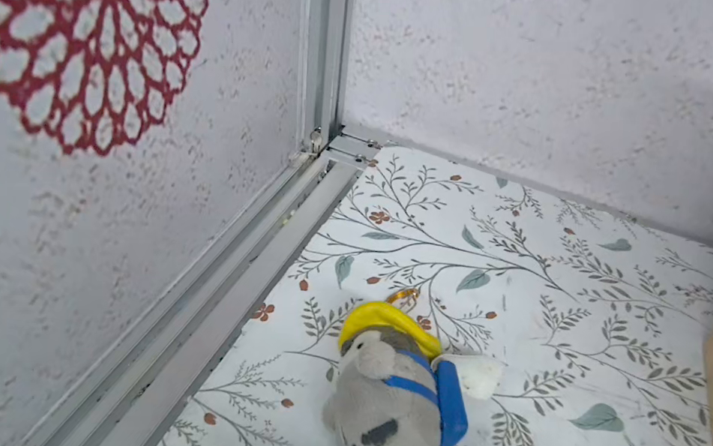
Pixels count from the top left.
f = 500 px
> how much further back is pixel (322, 282) compared to pixel (106, 67)
In inches, please.
About 3.6 inches
> What is the distance between the camera and pixel (101, 113), in inches?
About 10.8 inches
> I want to know how far pixel (58, 391) is from the camera. In inches, please.
About 11.6 inches
> What's the camera depth reading for pixel (414, 399), in inches?
About 9.5 inches
> Not the pixel distance, the real one: how far is pixel (588, 440) from pixel (414, 399), in inches?
About 4.6 inches
> Which sits closer to the camera, pixel (608, 274) or pixel (588, 440), in this frame?
Pixel (588, 440)
